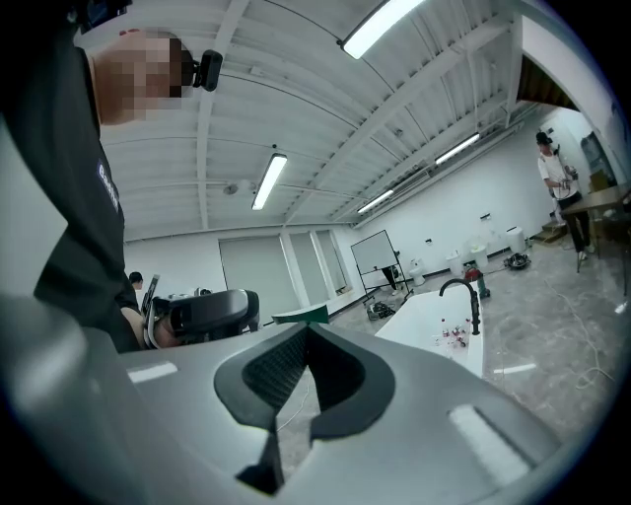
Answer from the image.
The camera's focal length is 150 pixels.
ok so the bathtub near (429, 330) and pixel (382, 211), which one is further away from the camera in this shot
Pixel (382, 211)
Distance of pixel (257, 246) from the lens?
~3.78 metres
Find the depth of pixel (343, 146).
~2.12 metres
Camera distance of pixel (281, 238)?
~4.18 metres
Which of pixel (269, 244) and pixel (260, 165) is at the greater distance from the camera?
Pixel (269, 244)
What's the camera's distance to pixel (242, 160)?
~1.84 metres
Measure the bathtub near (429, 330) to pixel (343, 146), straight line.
~2.80 metres
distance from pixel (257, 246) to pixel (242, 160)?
~2.31 metres
